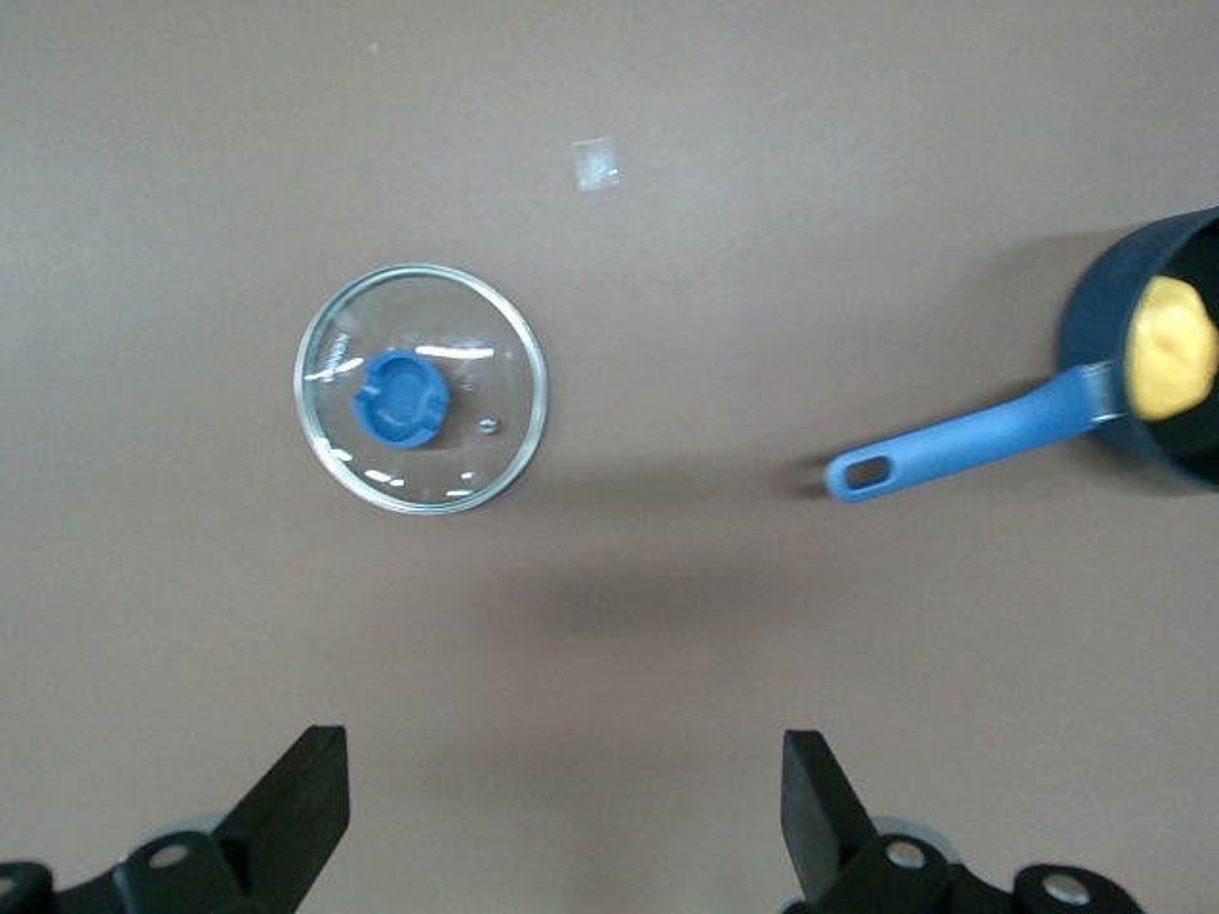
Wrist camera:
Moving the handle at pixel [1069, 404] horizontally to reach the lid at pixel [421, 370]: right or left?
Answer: left
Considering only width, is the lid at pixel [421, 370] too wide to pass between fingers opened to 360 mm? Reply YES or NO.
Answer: NO
